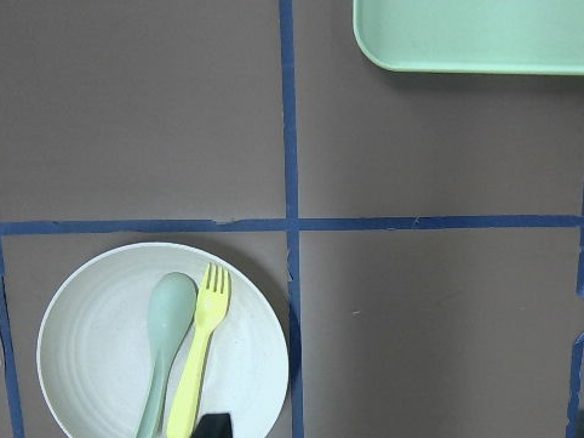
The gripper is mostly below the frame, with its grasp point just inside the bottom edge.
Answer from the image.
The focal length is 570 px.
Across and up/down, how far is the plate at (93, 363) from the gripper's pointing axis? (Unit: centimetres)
Left by 24.0 centimetres; down by 8.6 centimetres
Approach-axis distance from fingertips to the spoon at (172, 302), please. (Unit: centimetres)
28.6 centimetres
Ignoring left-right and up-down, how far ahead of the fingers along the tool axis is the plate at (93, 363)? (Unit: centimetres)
29.4 centimetres
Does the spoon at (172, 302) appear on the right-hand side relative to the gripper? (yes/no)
No
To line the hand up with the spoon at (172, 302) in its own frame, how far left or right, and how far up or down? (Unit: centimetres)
Left by 16.7 centimetres; down by 3.2 centimetres
